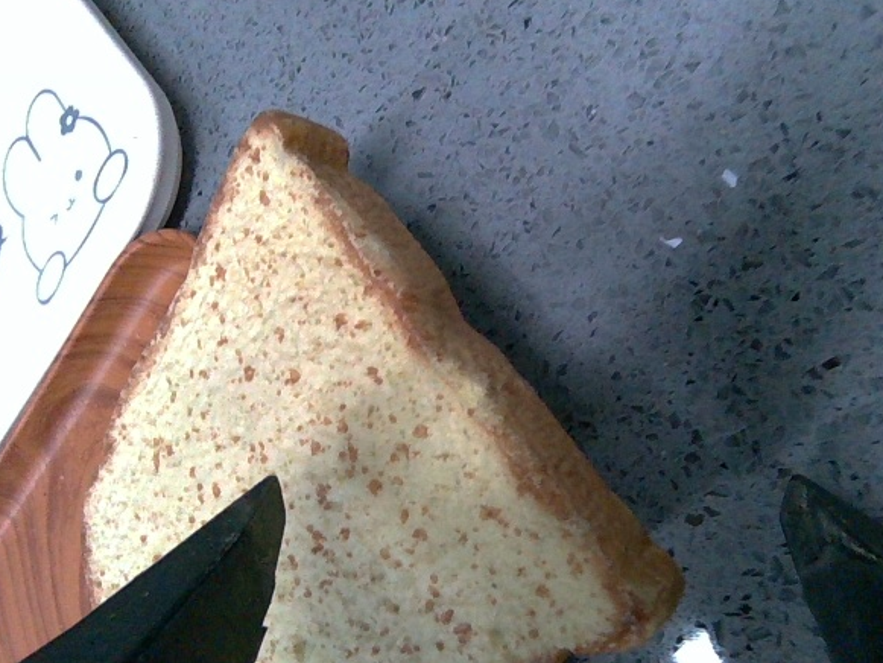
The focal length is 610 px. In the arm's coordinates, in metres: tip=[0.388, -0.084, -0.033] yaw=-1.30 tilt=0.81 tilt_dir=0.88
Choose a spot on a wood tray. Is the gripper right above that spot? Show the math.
Wood tray: at (41, 470)
Going straight down, the gripper lands at: (518, 490)
Gap right in the picture: about -0.192 m
Gap up in the picture: about -0.009 m, after correcting for the viewing angle (in raw pixels, the point is above the landing spot)
Picture right, in the arm's axes = (cos(yaw), sin(yaw)) = (cos(-1.30), sin(-1.30)) = (0.267, -0.964)
Picture up, in the arm's axes = (-sin(yaw), cos(yaw)) = (0.964, 0.267)
Move = gap right * picture right + gap up * picture up = -0.192 * (0.267, -0.964) + (-0.009) * (0.964, 0.267) = (-0.060, 0.183) m
Goal = tip + move = (0.388, -0.084) + (-0.060, 0.183) = (0.328, 0.099) m
Distance to move = sqrt((-0.060)^2 + 0.183^2) = 0.193 m
Lined up (within 0.02 m)? 0.193 >= 0.02, so no
